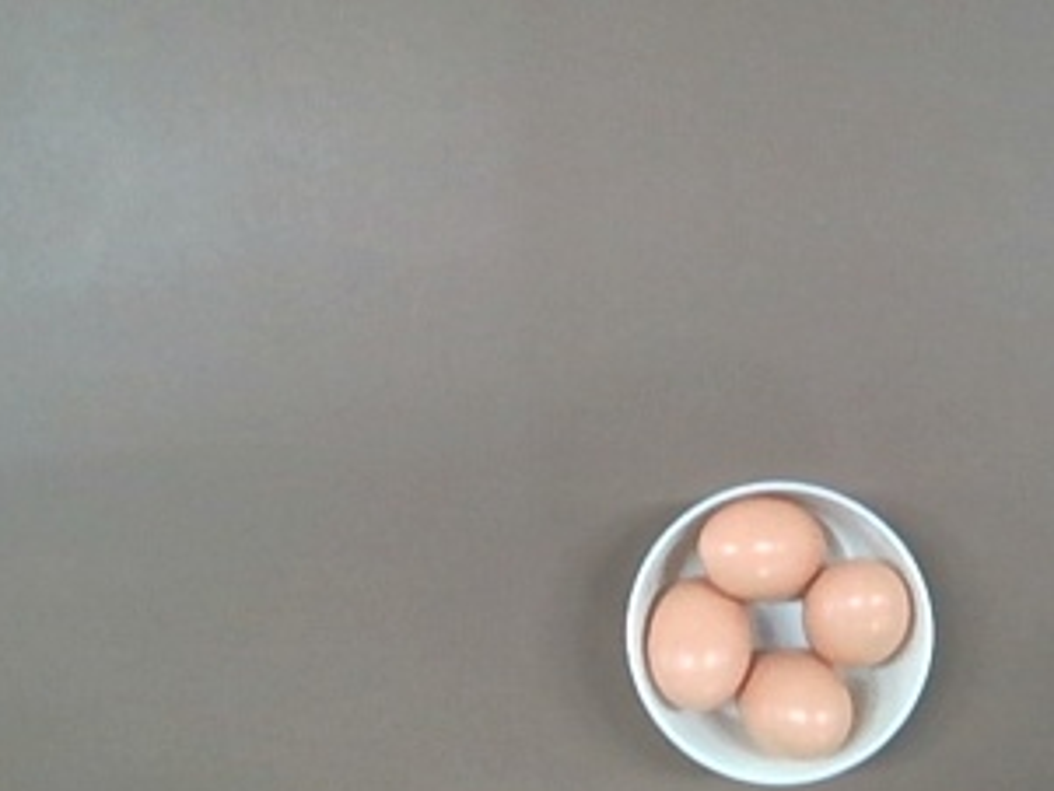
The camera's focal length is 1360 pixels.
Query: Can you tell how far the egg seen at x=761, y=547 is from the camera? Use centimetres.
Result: Maybe 53.1 centimetres.
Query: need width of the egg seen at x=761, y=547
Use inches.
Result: 1.9 inches or so.
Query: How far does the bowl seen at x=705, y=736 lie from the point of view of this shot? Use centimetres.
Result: I'd estimate 54.2 centimetres.
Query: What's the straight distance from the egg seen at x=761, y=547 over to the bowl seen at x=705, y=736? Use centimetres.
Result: Looks like 8.1 centimetres.
